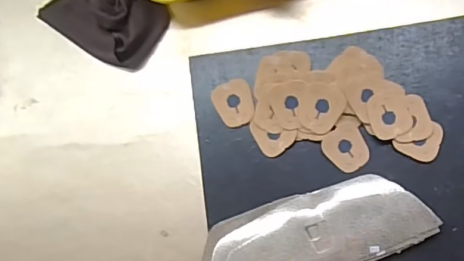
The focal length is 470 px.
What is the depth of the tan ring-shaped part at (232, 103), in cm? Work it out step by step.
Opposite edges: (232, 79), (232, 128)
Actual size ~ 4.2 cm
Size in pixels = 128 - 79 = 49 px
Depth = focal length * actual size / size in pixels = 470 * 4.2 / 49 = 40.3 cm
